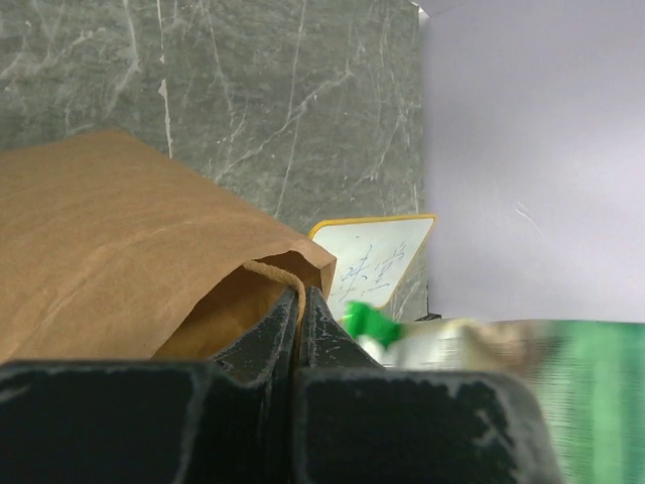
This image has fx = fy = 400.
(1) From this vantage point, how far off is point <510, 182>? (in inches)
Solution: 32.5 in
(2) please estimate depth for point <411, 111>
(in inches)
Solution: 34.2 in
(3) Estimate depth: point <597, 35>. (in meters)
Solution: 0.696 m
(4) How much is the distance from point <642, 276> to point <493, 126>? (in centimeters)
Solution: 39.7 cm
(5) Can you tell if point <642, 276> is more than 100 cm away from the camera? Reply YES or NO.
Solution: NO
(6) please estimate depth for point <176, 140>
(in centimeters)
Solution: 49.1 cm
